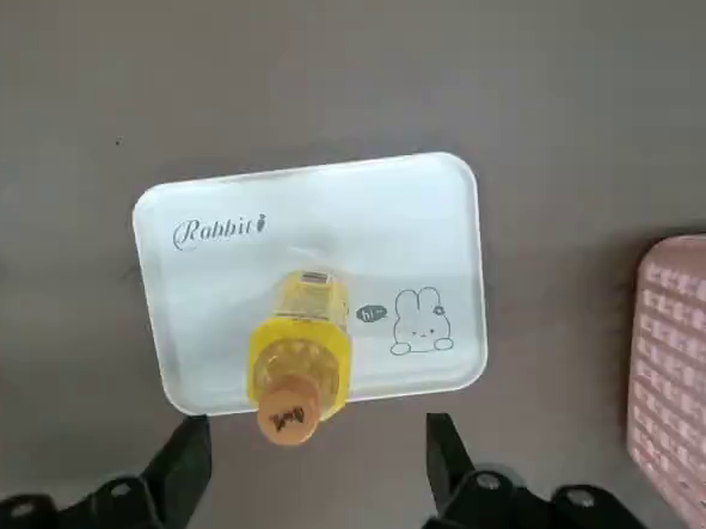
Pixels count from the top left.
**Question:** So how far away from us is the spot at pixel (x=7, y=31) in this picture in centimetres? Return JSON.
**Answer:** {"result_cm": 38.8}

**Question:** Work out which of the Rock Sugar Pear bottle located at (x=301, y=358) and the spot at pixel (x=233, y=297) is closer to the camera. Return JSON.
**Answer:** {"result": "Rock Sugar Pear bottle located at (x=301, y=358)"}

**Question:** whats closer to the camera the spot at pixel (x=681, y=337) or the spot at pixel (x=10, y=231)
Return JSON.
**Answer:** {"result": "spot at pixel (x=681, y=337)"}

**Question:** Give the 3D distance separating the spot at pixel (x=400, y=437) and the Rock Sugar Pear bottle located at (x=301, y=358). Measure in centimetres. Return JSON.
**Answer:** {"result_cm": 25.3}

